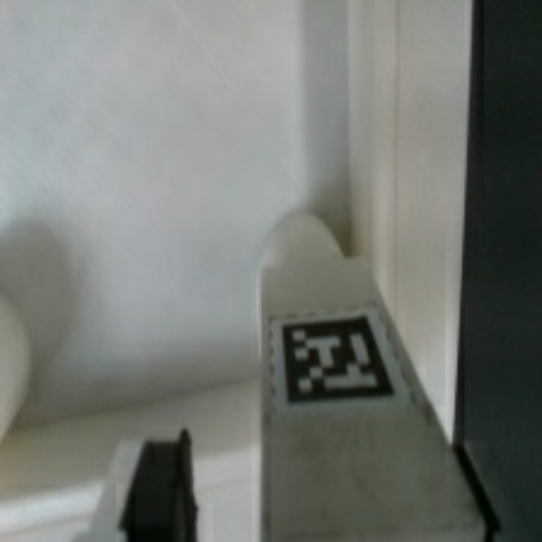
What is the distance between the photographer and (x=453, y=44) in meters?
0.104

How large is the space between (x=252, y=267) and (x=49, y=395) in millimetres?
79

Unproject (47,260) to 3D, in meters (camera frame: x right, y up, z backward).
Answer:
(-0.078, 0.001, -0.131)

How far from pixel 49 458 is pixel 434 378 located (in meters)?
0.129

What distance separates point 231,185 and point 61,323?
66mm

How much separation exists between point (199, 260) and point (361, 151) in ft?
0.195

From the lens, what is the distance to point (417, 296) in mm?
117

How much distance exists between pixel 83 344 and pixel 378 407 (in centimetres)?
11.2

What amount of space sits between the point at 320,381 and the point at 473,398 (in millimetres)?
116

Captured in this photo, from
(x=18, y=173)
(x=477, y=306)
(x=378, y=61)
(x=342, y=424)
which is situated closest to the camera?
(x=342, y=424)

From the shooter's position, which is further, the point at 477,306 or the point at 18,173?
the point at 477,306

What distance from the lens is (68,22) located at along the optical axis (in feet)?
0.387

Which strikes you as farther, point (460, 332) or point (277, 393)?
point (460, 332)

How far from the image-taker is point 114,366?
0.140 metres

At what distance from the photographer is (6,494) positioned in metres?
0.123

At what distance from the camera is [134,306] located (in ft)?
0.447

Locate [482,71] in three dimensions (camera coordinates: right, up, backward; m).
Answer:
(0.072, 0.038, -0.134)

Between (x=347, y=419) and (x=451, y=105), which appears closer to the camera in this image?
(x=347, y=419)

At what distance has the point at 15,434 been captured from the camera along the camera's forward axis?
139mm

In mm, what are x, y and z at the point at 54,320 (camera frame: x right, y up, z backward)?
(-77, -11, -135)

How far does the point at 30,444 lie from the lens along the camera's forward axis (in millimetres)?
136

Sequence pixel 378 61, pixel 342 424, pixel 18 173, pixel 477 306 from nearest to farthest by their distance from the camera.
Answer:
pixel 342 424 < pixel 378 61 < pixel 18 173 < pixel 477 306

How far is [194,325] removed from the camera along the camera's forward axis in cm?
14.0
